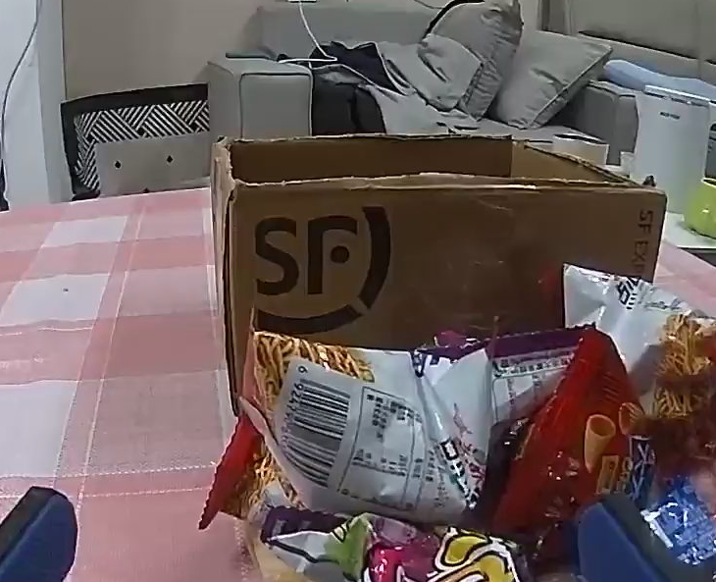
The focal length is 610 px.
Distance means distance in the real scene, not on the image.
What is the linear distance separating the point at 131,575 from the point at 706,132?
119.5 centimetres

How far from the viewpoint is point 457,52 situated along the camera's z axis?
1.862 metres

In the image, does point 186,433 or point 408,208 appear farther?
point 186,433

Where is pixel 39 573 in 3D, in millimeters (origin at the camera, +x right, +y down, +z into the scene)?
(-54, 47, 84)

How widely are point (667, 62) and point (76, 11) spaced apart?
2672mm

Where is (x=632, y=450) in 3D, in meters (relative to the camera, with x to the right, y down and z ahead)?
(0.083, 0.047, 0.164)

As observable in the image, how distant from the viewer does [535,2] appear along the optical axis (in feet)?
8.028

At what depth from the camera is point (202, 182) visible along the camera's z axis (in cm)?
225.3

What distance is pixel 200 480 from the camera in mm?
227

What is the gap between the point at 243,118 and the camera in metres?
1.452

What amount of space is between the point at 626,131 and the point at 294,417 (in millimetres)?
2043

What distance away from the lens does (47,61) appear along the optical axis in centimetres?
159.9

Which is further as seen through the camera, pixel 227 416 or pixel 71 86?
pixel 71 86

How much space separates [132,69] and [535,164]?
6.902 feet

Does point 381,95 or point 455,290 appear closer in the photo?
point 455,290

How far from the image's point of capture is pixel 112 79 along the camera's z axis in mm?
2046

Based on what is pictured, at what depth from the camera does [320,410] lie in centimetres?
13.2
